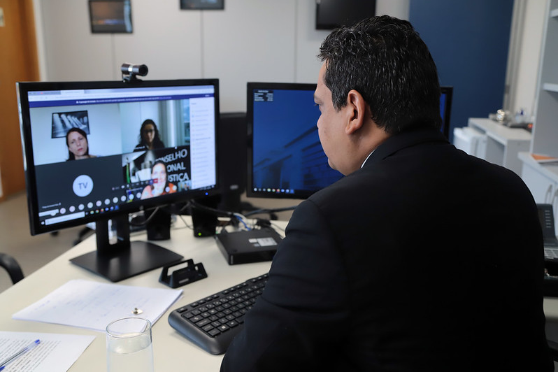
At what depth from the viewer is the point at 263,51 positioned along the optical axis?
4839 mm

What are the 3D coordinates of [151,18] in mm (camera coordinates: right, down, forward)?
(-1308, -1717, 4843)

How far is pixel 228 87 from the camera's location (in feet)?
16.2

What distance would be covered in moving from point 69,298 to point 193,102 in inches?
27.4

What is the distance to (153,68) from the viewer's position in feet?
16.2

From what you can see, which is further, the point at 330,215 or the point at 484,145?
the point at 484,145

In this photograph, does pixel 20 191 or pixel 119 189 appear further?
pixel 20 191

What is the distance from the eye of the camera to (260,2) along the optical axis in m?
4.74

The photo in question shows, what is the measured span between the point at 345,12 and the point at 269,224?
11.2ft

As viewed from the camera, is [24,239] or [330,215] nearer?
[330,215]

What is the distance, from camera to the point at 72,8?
4.91 meters

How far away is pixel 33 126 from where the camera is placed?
1213 millimetres

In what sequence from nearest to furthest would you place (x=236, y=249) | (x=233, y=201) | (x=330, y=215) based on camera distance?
(x=330, y=215) < (x=236, y=249) < (x=233, y=201)

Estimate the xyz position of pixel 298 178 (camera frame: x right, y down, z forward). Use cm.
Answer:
(7, -3, 166)

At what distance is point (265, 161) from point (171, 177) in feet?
1.07

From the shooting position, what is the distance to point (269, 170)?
1655 millimetres

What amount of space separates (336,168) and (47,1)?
5.07 meters

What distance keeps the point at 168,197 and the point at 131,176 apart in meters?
0.15

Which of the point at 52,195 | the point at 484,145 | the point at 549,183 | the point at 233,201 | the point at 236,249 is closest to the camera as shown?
the point at 52,195

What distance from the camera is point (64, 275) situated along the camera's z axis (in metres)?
1.40

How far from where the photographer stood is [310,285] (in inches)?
27.9

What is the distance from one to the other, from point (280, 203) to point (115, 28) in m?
2.51

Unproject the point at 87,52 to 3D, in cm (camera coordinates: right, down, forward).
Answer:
(-202, -141, 499)
